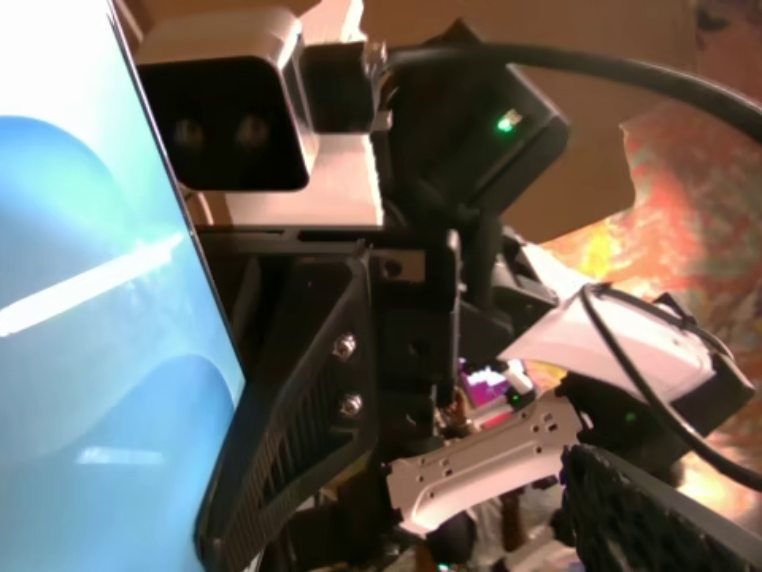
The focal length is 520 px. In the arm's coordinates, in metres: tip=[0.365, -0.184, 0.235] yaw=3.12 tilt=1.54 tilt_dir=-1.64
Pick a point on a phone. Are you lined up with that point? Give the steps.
Phone: pixel (102, 404)
Going straight down, the gripper lands at: (213, 511)
Gap right in the picture: about -0.032 m
Gap up in the picture: about -0.001 m
Picture right, in the arm's axes = (cos(yaw), sin(yaw)) = (cos(3.12), sin(3.12)) = (-1.000, 0.022)
Picture up, in the arm's axes = (-sin(yaw), cos(yaw)) = (-0.022, -1.000)
Move = gap right * picture right + gap up * picture up = -0.032 * (-1.000, 0.022) + (-0.001) * (-0.022, -1.000) = (0.032, 0.000) m
Target = tip + move = (0.365, -0.184) + (0.032, 0.000) = (0.397, -0.184) m
Length of the move = sqrt(0.032^2 + 0.000^2) = 0.032 m
Lined up (within 0.02 m)? 0.032 >= 0.02, so no
